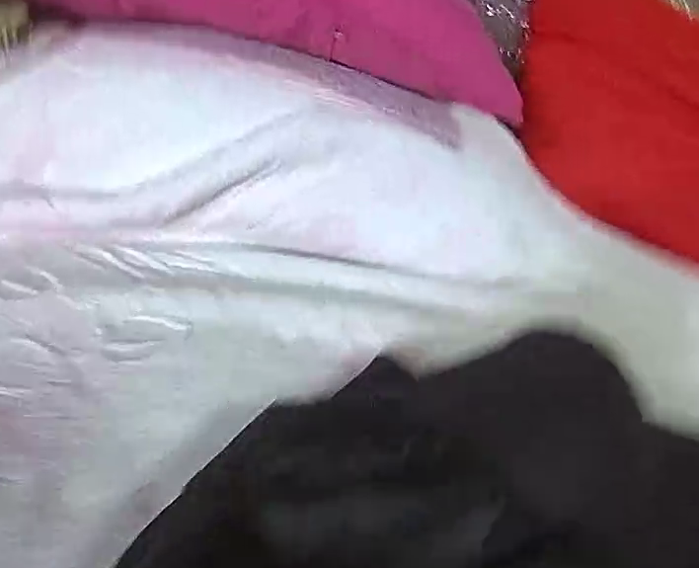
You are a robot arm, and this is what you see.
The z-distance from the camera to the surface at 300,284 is 33.3 cm.
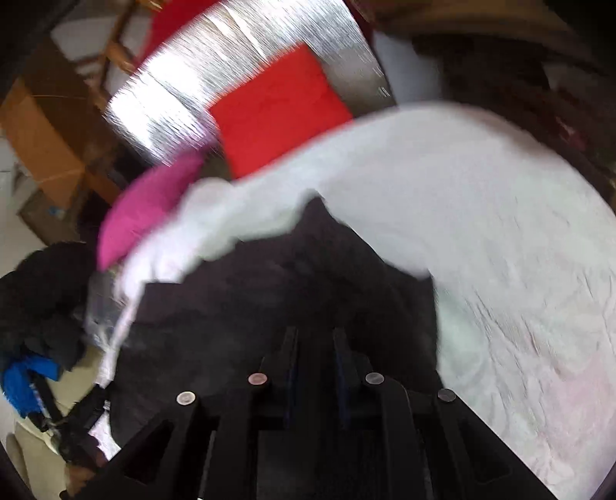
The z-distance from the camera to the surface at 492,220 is 18.3 cm.
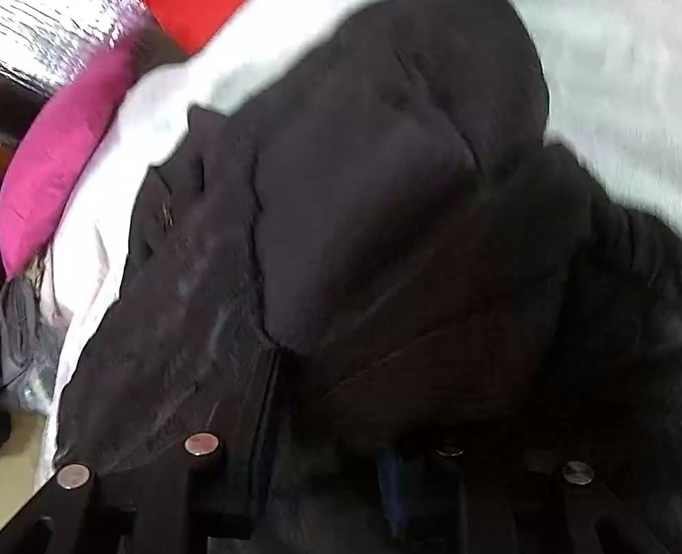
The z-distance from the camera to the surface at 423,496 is 7.4 cm.
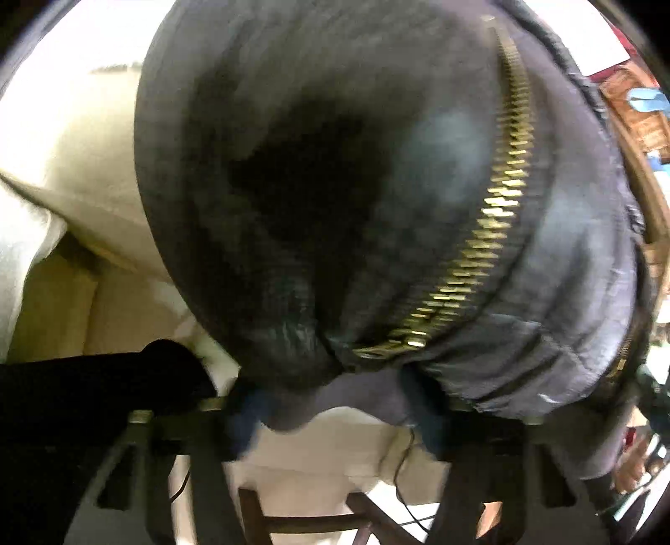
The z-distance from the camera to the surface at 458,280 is 6.6 cm.
